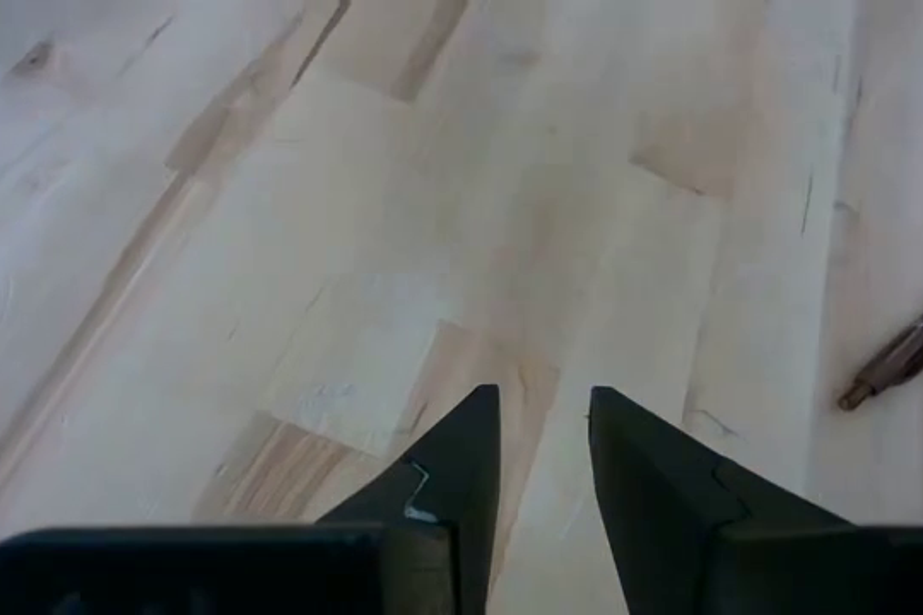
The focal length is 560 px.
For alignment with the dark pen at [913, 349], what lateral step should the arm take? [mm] For the dark pen at [913, 349]: 153 mm right.
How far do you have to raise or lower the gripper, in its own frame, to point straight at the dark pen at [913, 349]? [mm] Go 31 mm down.
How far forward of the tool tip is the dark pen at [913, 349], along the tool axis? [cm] Roughly 10.0 cm ahead of the tips.
